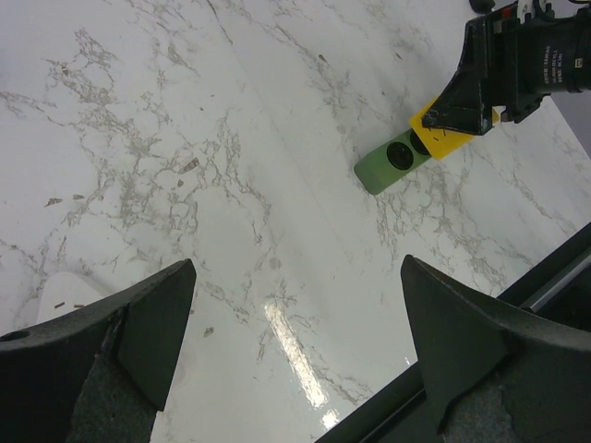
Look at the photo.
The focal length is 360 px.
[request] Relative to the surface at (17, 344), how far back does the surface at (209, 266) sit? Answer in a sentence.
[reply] Relative to the surface at (17, 344), the surface at (209, 266) is further back by 286 mm.
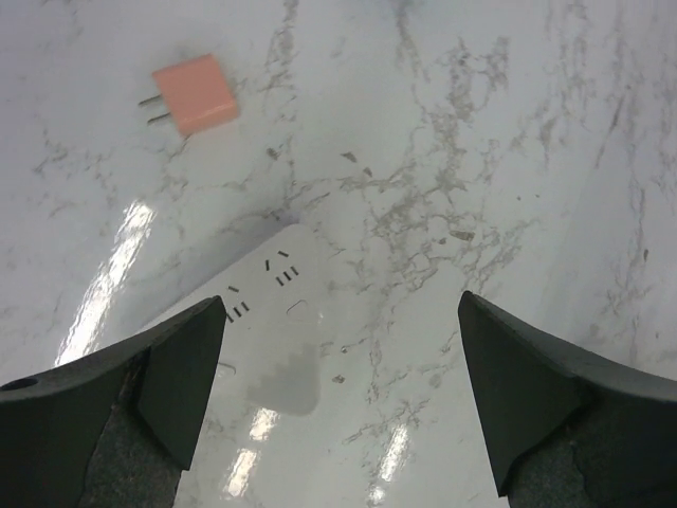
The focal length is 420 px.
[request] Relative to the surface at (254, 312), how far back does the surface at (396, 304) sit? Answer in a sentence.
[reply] Relative to the surface at (254, 312), the surface at (396, 304) is further back by 75 mm.
